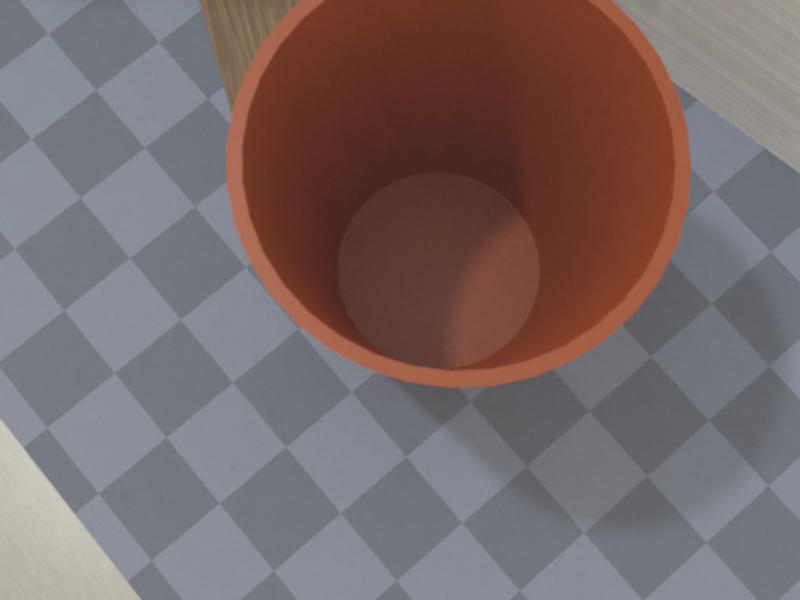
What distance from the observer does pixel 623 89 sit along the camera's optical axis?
217mm

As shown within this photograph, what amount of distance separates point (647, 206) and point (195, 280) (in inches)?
5.29

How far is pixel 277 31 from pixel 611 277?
3.26 inches

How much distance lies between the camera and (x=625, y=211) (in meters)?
0.226

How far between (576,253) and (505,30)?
58 mm

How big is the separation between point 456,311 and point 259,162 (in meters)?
0.093

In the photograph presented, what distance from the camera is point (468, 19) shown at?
228 millimetres

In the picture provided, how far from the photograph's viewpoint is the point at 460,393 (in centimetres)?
28.9

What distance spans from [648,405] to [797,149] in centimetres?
8.1

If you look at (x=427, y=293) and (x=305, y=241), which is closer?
(x=305, y=241)

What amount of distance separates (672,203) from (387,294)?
10.7 cm

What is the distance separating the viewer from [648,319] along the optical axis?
0.294 m

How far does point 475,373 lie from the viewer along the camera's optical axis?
0.632ft

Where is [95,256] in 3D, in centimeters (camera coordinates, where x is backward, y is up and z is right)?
(-29.6, 1.2, -8.4)

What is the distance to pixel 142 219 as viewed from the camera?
29.9 cm

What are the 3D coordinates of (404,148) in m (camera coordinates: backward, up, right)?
(-0.281, 0.040, 0.001)

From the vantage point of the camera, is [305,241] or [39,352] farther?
[39,352]

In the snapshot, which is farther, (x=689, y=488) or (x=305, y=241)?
(x=689, y=488)

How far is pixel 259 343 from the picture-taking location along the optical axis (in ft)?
0.957

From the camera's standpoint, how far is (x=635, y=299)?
0.196 metres

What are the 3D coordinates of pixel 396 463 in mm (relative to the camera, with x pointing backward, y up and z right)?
(-285, -44, -1)
